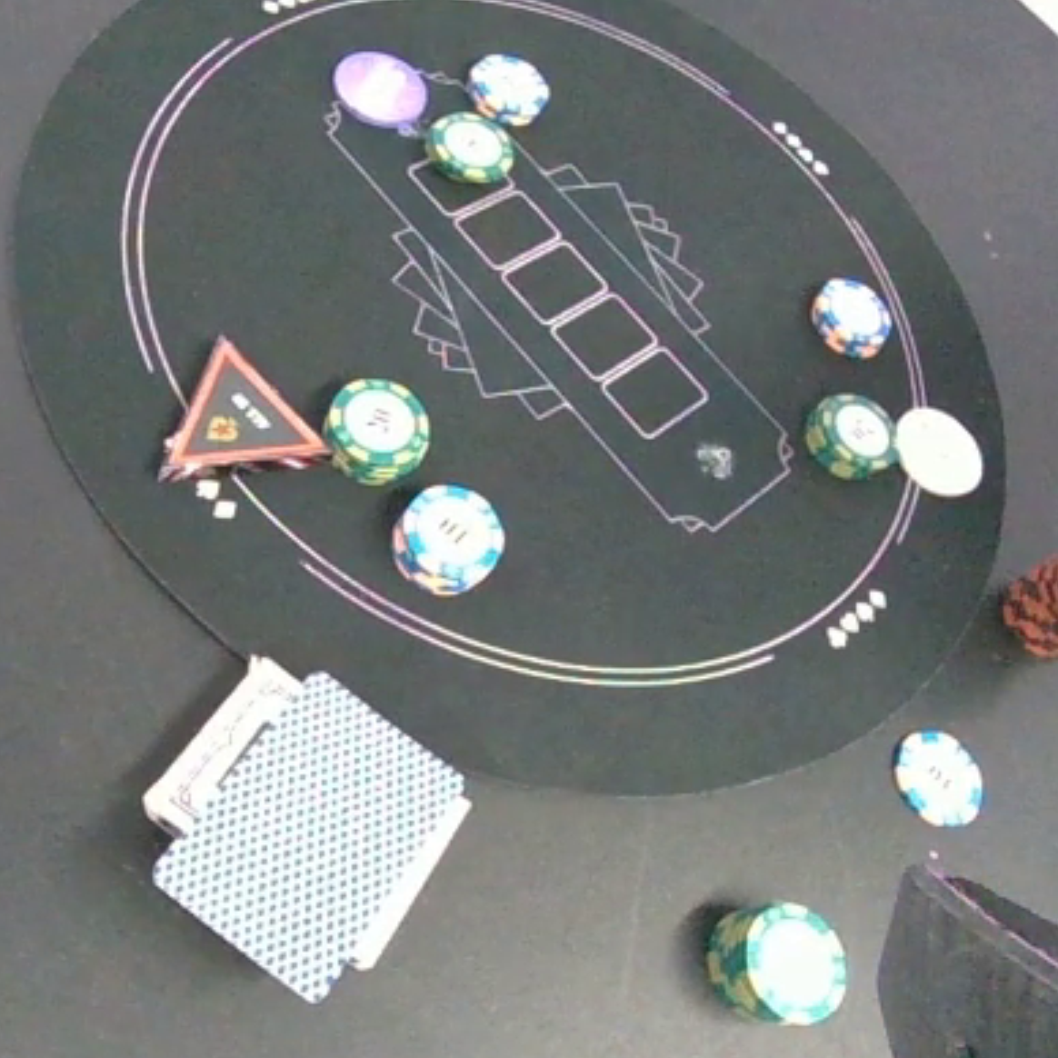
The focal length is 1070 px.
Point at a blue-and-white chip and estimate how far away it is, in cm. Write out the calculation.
Pixel: (936, 764)
Edges: (939, 732), (939, 824)
Apparent span = 824 - 732 = 92 px
True span ≈ 3.9 cm
Depth = focal length × true span / apparent span = 1070 × 3.9 / 92 = 45.4 cm
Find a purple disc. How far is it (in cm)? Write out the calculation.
Pixel: (377, 83)
Edges: (336, 89), (426, 89)
Apparent span = 426 - 336 = 90 px
True span ≈ 4.6 cm
Depth = focal length × true span / apparent span = 1070 × 4.6 / 90 = 54.7 cm
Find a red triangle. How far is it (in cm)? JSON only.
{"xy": [238, 424], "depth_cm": 41.9}
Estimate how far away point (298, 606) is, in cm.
40.5
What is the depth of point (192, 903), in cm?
31.8
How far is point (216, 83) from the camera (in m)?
0.506
